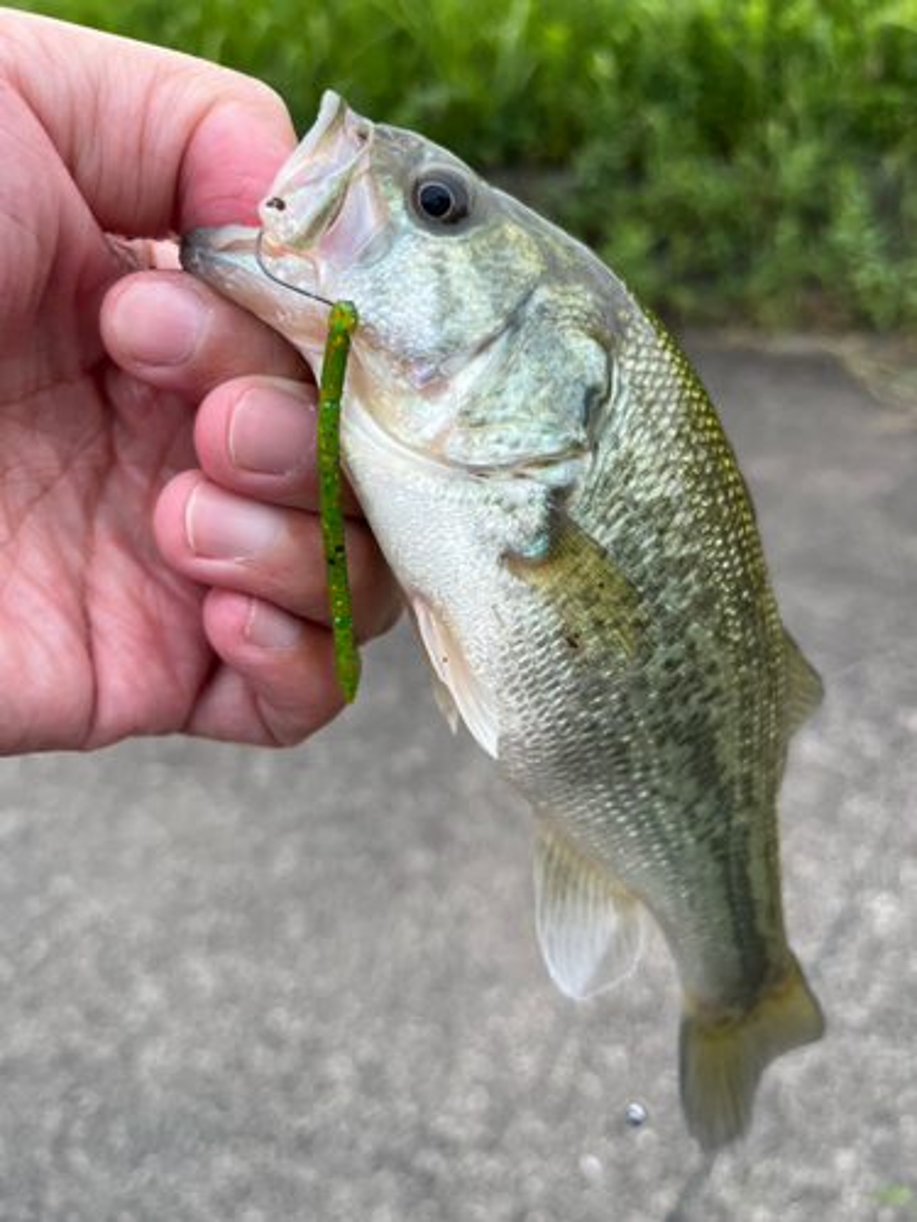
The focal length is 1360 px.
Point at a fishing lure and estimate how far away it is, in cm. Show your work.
Location: (333, 475)
Endpoints: (260, 235), (348, 700)
Apparent size = √((348 − 260)² + (700 − 235)²) = 473 px
True size ≈ 9.0 cm
Depth = focal length × true size ÷ apparent size = 1360 × 9.0 ÷ 473 = 25.9 cm
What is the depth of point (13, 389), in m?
0.33
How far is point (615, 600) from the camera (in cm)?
28.6
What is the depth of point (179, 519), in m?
0.31
